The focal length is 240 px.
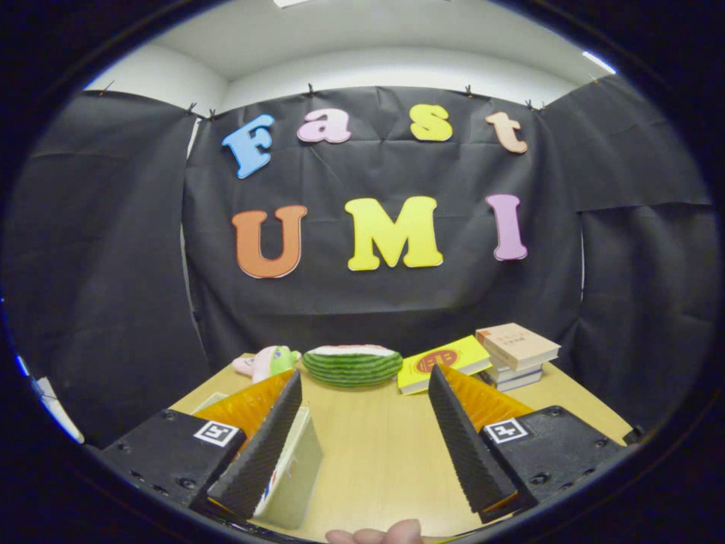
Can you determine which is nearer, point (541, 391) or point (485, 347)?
point (541, 391)

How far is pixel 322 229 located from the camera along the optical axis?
34.26 inches

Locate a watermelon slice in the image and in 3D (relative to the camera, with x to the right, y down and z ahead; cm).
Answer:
(353,366), at (-2.3, 28.9, 60.9)

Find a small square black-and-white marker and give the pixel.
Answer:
[216,432]

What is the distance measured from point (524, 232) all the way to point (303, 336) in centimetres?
96.9

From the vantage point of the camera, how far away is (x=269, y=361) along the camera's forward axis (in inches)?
22.48

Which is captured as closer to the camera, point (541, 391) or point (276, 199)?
point (541, 391)

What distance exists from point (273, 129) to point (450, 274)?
3.382 ft

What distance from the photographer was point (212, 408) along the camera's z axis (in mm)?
76

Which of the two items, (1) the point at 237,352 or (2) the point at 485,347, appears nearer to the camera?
(2) the point at 485,347

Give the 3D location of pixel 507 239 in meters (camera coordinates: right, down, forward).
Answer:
(0.533, -0.140, 0.771)

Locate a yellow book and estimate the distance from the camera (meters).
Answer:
(442,357), 0.613 meters

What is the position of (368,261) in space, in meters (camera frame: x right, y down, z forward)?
(0.023, -0.045, 0.863)

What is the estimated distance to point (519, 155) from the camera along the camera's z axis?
0.70 meters

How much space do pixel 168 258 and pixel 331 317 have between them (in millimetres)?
833

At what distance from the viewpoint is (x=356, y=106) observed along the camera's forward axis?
81.1 centimetres

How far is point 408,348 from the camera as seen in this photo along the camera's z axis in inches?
33.68

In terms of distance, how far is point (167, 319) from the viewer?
788 mm

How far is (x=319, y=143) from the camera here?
0.84 m

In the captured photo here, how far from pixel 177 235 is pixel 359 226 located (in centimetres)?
88.3
